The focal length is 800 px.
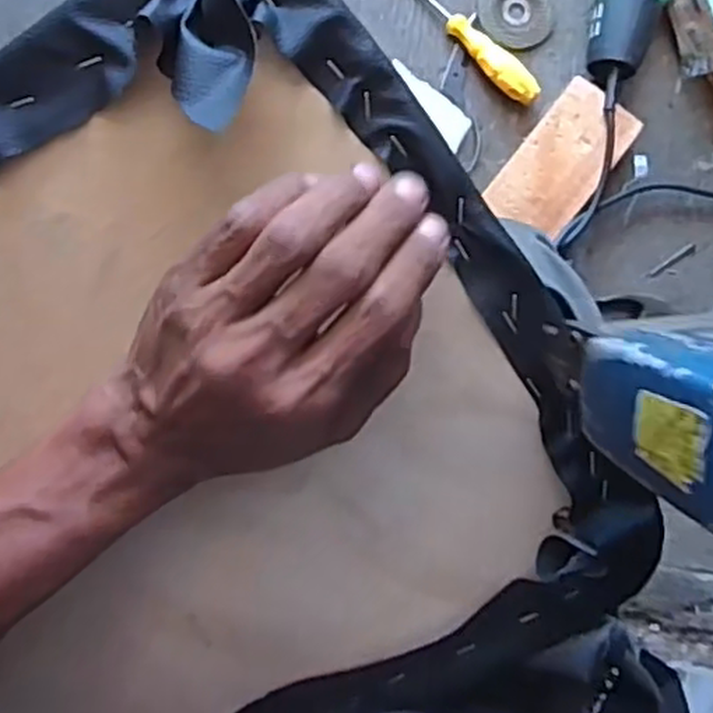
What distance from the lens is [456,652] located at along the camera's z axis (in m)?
0.416

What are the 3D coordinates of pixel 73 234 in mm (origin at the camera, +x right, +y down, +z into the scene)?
(-123, -54, 337)

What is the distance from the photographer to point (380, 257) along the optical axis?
279mm

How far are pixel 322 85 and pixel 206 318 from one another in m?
0.110

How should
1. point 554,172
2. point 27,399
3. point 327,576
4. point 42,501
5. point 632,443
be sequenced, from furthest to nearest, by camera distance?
point 554,172 → point 327,576 → point 27,399 → point 42,501 → point 632,443

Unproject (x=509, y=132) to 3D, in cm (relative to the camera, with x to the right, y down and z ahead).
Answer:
(14.5, -21.6, 75.8)

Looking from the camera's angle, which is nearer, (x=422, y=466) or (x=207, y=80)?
(x=207, y=80)

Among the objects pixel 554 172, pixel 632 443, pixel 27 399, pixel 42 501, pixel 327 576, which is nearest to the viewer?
pixel 632 443

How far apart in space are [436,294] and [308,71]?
0.109 metres

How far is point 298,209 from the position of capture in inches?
10.55

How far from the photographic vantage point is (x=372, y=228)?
280mm

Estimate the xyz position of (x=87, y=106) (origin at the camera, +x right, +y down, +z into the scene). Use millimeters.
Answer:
(-111, -103, 316)

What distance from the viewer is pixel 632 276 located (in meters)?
0.770

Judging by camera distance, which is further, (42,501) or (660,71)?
(660,71)

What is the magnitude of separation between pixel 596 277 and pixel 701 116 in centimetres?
18.8

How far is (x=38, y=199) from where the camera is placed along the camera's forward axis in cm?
33.0

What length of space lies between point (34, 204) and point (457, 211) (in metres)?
0.180

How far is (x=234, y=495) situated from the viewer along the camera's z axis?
0.375 metres

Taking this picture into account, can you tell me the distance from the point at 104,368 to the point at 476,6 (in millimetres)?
570

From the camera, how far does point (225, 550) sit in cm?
38.7

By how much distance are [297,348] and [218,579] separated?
163 mm

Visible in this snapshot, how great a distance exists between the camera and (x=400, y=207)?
0.956 ft

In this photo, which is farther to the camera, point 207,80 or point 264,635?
point 264,635
